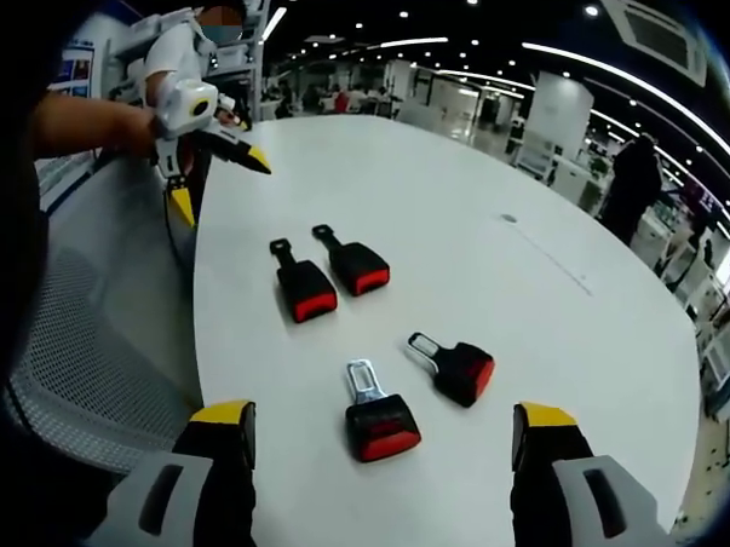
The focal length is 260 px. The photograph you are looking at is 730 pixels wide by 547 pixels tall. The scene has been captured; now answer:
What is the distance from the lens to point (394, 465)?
0.16 metres

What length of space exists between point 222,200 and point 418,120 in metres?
1.52

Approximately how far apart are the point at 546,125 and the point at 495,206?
3.88 meters

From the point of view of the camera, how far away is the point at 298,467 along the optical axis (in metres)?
0.15

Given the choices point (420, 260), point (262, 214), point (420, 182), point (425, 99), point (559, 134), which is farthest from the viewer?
point (425, 99)

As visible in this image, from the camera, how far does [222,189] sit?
51.5 cm

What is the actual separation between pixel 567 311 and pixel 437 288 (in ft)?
0.76

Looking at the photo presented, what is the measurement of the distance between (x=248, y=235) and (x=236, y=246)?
0.102 feet

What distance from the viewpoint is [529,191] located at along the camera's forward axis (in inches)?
29.52

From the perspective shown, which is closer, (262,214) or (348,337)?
(348,337)

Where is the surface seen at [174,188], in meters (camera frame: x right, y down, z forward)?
(-0.232, -0.106, 0.238)

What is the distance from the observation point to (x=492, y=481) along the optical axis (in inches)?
5.79

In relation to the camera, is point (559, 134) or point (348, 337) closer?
point (348, 337)

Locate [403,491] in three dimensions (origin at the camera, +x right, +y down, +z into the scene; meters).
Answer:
(0.029, 0.171, 0.145)

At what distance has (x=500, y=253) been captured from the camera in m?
0.41

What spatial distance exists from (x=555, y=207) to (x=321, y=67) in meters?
5.59

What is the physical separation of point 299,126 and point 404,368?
52.66 inches

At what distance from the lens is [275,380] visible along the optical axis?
0.21 metres

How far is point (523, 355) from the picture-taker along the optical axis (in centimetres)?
25.1

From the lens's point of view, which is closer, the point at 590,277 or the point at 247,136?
the point at 590,277

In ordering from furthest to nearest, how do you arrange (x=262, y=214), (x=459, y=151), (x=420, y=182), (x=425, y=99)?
1. (x=425, y=99)
2. (x=459, y=151)
3. (x=420, y=182)
4. (x=262, y=214)

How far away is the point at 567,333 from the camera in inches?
11.01

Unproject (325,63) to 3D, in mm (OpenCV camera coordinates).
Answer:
(-896, -4482, 4070)
